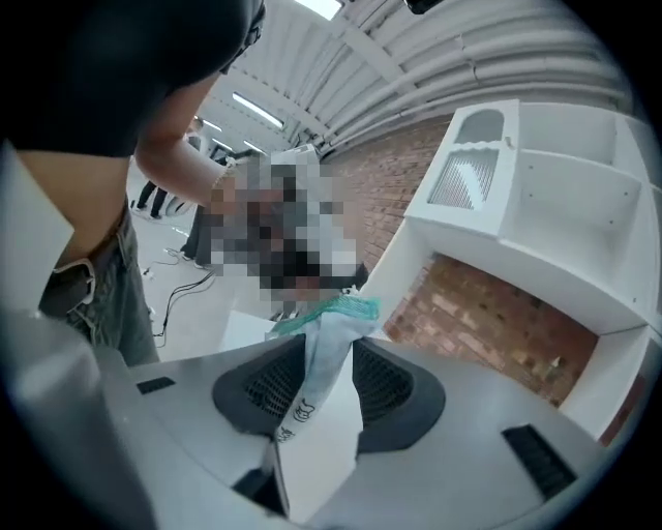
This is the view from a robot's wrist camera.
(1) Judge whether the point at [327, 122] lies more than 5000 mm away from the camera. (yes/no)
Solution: No.
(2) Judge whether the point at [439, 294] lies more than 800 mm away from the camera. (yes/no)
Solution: No.
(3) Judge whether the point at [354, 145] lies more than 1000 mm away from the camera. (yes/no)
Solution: Yes.
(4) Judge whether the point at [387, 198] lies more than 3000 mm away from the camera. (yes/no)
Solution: No.
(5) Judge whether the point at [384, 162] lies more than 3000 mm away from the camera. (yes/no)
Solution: No.
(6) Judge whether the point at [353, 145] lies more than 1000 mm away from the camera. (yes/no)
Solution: Yes.
